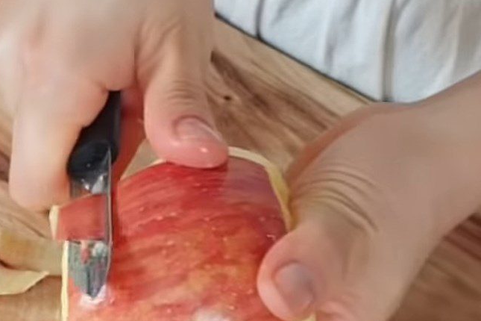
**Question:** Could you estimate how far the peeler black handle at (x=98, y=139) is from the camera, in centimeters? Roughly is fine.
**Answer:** The peeler black handle at (x=98, y=139) is at a depth of 66 cm.

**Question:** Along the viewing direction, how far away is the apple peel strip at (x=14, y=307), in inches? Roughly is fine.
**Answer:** The apple peel strip at (x=14, y=307) appears at a camera distance of 29 in.

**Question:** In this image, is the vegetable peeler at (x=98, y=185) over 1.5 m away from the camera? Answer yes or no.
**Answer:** no

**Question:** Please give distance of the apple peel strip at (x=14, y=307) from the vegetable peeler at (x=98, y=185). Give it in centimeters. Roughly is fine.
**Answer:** The distance of the apple peel strip at (x=14, y=307) from the vegetable peeler at (x=98, y=185) is about 11 cm.

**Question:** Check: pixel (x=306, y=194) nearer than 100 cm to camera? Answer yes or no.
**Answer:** yes

